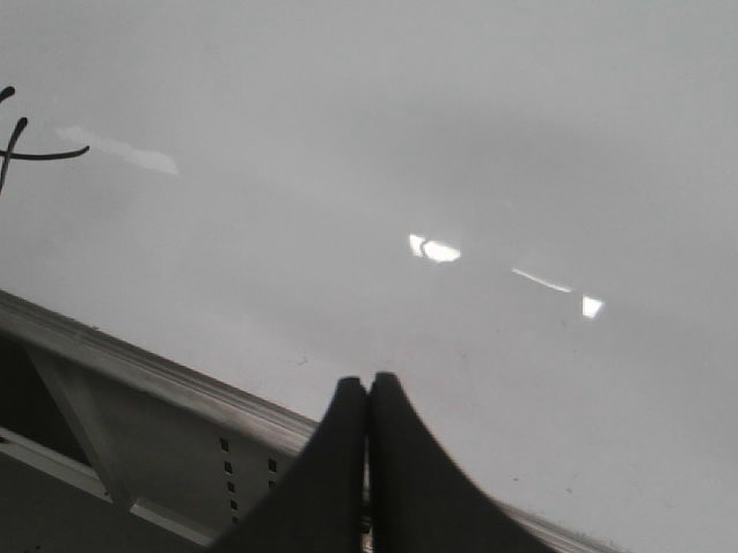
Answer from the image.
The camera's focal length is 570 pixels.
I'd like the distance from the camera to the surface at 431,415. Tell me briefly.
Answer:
Its depth is about 25.4 centimetres.
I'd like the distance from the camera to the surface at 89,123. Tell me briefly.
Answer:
Its depth is about 27.0 centimetres.
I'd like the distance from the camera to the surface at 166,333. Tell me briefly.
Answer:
Its depth is about 27.5 centimetres.
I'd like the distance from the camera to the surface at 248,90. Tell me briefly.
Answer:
Its depth is about 25.2 centimetres.
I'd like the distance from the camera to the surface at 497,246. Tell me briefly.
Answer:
Its depth is about 23.9 centimetres.
